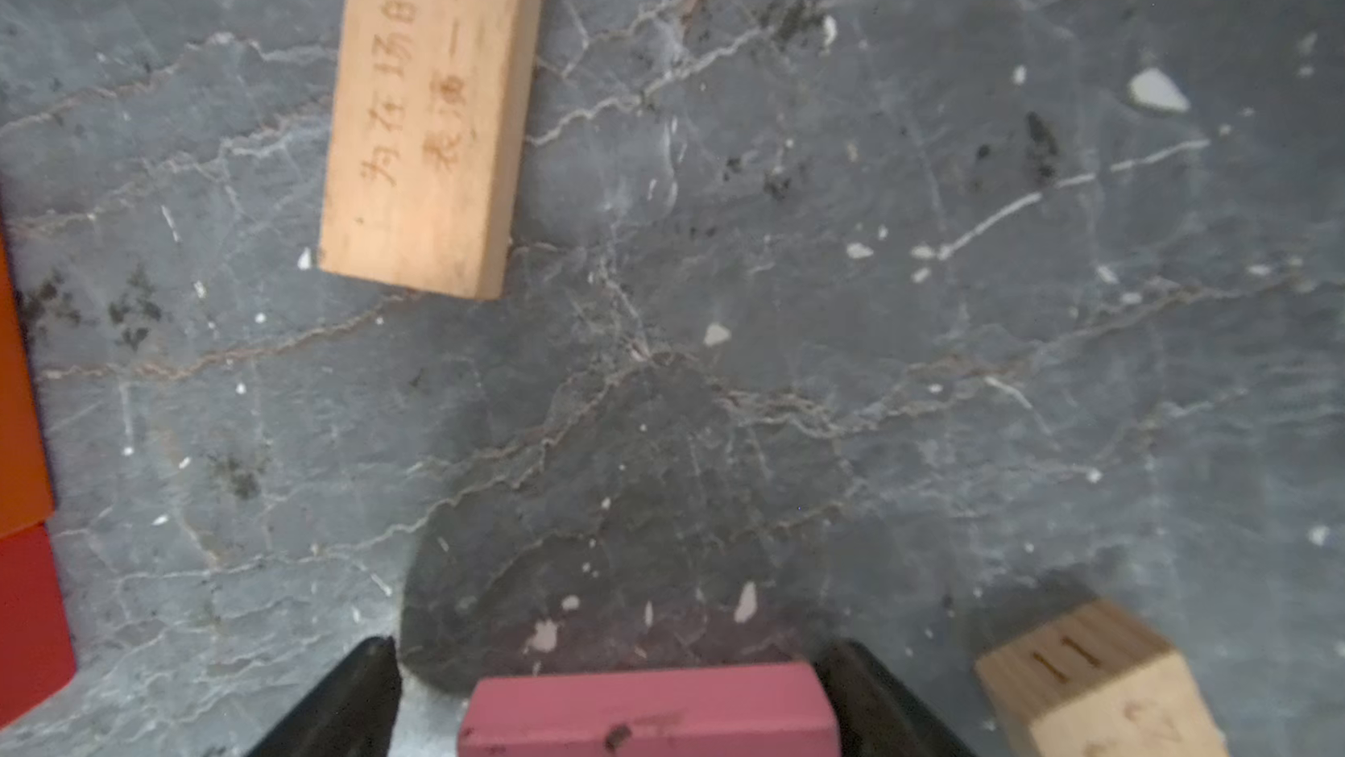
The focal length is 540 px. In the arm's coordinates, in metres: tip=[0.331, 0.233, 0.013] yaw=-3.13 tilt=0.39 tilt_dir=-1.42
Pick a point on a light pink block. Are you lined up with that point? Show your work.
Light pink block: at (648, 742)
Where the gripper would land: (622, 665)
Gap right in the image ≈ 0.005 m
Gap up in the image ≈ 0.000 m
Image right, in the arm's axes = (cos(yaw), sin(yaw)) = (cos(-3.13), sin(-3.13)) = (-1.000, -0.012)
Image up, in the arm's axes = (-sin(yaw), cos(yaw)) = (0.012, -1.000)
Move = gap right · image right + gap up · image up = 0.005 · (-1.000, -0.012) + 0.000 · (0.012, -1.000) = (-0.005, 0.000) m
Target = tip + move = (0.331, 0.233) + (-0.005, 0.000) = (0.326, 0.233) m
Length of the move = √((-0.005)² + 0.000²) = 0.005 m
Lined up (within 0.02 m)? 0.005 < 0.02, so yes
